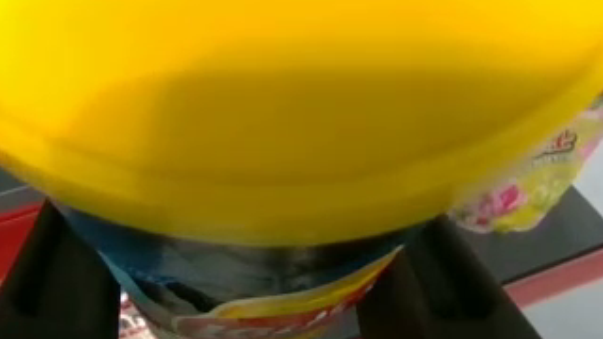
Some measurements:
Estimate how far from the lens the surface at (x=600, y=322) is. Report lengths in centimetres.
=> 138 centimetres.
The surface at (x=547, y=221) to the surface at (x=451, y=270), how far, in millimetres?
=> 806 millimetres.
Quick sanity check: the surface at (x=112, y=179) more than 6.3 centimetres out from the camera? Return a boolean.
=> False
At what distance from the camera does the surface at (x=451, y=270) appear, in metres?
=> 0.09 metres.
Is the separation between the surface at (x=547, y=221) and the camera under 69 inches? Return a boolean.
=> True
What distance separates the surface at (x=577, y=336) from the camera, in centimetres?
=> 135 centimetres.
